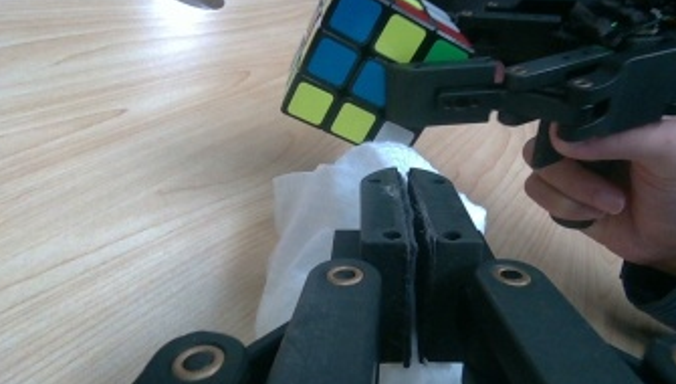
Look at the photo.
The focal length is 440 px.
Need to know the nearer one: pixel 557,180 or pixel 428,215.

Pixel 428,215 is closer.

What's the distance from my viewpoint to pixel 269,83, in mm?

Around 315 mm.

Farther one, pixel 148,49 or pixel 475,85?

Pixel 148,49 is the more distant one.

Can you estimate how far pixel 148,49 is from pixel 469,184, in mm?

Estimated: 239 mm.

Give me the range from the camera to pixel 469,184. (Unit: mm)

323 mm or so.

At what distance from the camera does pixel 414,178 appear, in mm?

Pixel 414,178 sits about 106 mm away.

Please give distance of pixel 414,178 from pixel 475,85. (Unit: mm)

roughly 72 mm

